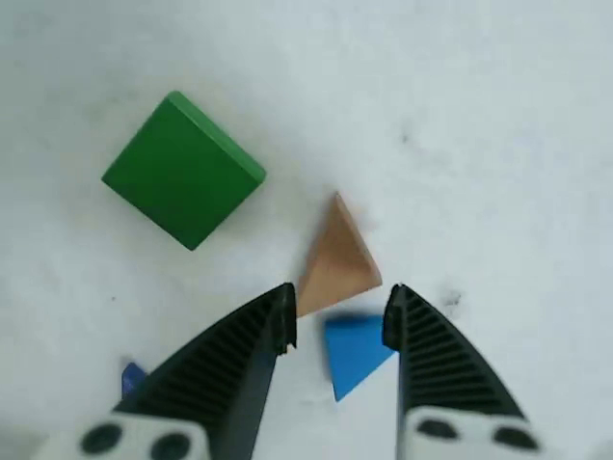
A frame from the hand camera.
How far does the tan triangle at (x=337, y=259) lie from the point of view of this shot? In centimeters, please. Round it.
I'd say 15 centimeters.
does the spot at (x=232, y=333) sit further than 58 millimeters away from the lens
Yes.
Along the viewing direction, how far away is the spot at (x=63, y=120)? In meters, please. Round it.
Roughly 0.13 meters from the viewpoint.
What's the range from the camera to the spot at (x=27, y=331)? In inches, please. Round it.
Its depth is about 7 inches.
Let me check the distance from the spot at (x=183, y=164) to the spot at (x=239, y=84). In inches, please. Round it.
Estimated: 1 inch.
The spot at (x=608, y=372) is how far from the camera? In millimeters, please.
The camera is 168 millimeters from the spot at (x=608, y=372).
